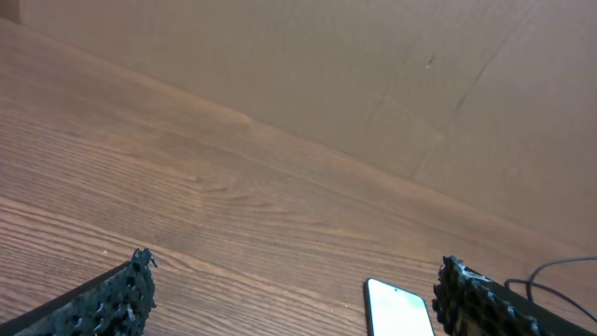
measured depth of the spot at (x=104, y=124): 0.40m
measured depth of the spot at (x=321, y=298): 0.31m
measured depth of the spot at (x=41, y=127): 0.35m
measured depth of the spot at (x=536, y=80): 0.57m
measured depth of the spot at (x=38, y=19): 0.54m
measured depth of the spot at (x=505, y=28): 0.53m
